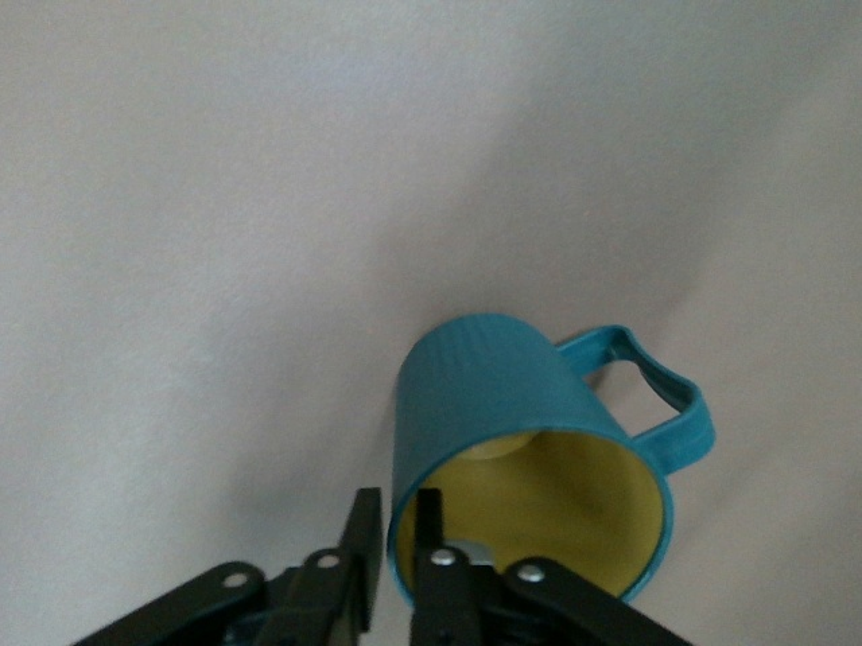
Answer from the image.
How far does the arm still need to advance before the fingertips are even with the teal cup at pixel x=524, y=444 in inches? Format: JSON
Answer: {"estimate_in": 2.6}
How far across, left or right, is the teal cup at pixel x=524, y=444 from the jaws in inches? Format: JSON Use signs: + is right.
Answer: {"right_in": 2.0}
